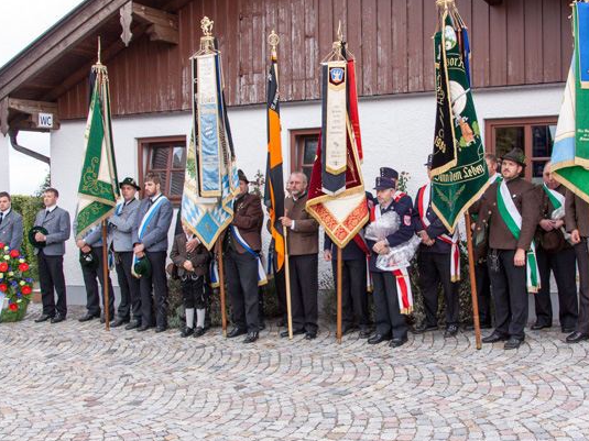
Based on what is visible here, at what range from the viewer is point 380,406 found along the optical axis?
489 centimetres

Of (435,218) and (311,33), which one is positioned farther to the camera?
(311,33)

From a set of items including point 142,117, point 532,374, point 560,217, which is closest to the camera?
point 532,374

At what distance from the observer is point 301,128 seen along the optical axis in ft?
29.1

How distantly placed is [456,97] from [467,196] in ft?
3.13

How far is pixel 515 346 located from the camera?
20.3ft

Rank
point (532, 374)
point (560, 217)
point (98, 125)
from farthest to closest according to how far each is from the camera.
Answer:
point (98, 125)
point (560, 217)
point (532, 374)

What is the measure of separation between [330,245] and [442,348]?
5.69 feet

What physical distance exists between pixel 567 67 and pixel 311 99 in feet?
10.6

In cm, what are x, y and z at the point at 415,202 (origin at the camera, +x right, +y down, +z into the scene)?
(142, -21, 764)

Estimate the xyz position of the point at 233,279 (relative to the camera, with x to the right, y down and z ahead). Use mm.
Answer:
(-680, 673, 7602)

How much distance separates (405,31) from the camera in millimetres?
8065

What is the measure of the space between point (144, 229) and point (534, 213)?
456 cm

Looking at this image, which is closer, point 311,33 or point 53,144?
point 311,33

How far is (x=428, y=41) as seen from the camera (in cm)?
795

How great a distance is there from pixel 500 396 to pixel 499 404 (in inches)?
6.6

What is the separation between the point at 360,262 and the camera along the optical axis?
717 cm

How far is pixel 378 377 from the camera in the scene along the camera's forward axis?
5.60m

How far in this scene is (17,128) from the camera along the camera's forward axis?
10.8 meters

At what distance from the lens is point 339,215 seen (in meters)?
6.92

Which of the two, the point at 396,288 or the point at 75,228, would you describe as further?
the point at 75,228

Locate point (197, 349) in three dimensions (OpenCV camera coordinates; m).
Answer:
(-1.01, 1.35, 7.11)

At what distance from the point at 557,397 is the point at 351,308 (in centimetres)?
301
